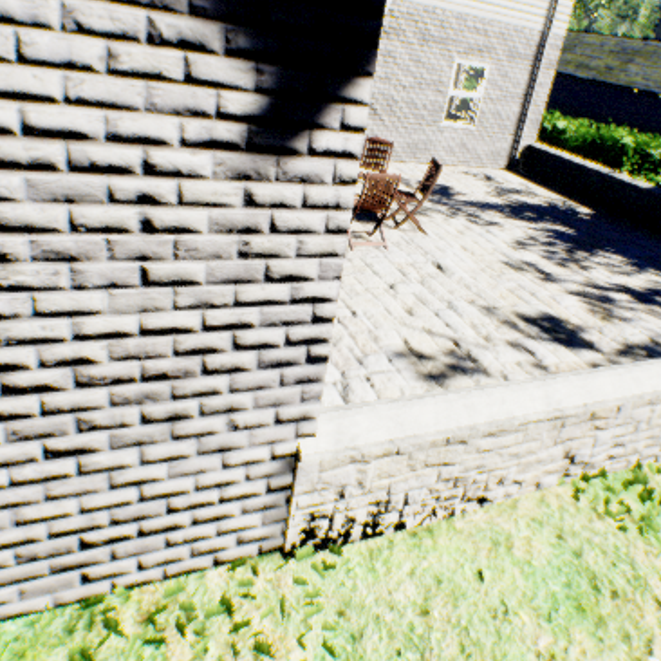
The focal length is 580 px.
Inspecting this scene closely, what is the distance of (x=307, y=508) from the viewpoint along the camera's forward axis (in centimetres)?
342

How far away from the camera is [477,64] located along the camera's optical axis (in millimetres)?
13096

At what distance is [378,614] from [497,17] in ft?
44.2

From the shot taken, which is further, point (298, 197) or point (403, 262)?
point (403, 262)

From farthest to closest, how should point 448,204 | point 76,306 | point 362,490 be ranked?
point 448,204 > point 362,490 > point 76,306

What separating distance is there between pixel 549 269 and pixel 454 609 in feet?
20.5

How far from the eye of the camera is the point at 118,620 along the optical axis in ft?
10.0

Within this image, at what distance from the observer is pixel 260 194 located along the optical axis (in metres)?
2.41

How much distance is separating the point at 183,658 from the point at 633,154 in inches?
932

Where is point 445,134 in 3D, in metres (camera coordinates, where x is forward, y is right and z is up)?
(13.78, 2.89, 4.91)

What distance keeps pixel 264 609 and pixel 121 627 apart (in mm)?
680

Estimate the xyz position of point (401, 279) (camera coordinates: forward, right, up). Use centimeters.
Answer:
(737, 95, 69)

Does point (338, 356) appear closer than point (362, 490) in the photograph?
No

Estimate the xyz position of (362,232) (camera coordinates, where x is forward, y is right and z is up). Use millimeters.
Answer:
(8469, 497, 1489)

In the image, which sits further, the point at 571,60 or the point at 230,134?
the point at 571,60

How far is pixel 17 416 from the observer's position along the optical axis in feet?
8.33

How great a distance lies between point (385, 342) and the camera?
19.3ft

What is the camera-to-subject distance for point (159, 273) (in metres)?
2.44

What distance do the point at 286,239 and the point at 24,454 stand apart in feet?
4.68

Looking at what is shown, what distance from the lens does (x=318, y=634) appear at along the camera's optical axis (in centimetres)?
317

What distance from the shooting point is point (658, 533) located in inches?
159

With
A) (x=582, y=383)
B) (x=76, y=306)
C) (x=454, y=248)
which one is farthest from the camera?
(x=454, y=248)

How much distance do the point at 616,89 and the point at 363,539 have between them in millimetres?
27875
